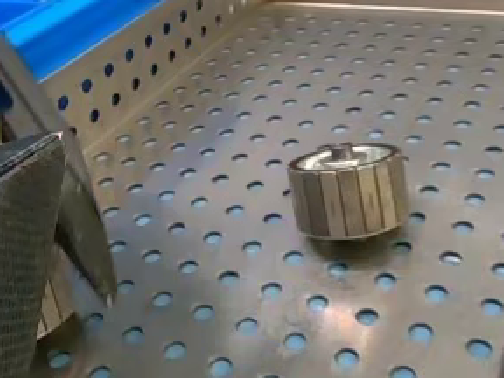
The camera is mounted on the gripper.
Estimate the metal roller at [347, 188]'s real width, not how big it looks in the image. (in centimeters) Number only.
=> 3.4
